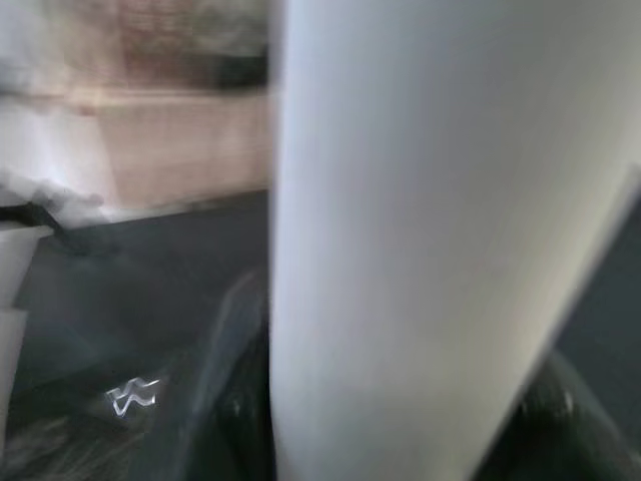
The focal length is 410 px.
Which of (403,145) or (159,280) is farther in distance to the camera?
(159,280)

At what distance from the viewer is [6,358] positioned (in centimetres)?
23.5

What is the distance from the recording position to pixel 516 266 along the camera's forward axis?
0.182ft

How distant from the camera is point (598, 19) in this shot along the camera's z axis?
0.138 feet

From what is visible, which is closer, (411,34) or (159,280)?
(411,34)

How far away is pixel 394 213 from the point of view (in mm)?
51

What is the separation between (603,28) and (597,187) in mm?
19

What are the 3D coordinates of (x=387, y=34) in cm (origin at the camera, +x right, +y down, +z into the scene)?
(0.7, -2.2, 4.4)

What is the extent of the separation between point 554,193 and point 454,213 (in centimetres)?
1.3

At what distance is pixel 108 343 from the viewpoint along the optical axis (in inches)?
9.97

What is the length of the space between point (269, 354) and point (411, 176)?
3.4cm

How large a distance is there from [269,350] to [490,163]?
4.1cm

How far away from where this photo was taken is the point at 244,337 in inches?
2.44

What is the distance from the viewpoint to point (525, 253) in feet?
0.18

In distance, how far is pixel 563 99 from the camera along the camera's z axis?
46 millimetres

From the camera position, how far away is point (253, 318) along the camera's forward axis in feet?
0.21

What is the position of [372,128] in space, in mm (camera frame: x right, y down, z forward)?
(6, -13, 48)

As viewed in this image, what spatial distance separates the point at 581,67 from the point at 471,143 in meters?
0.01

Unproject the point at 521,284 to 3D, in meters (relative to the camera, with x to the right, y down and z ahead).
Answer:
(0.029, 0.007, 0.057)
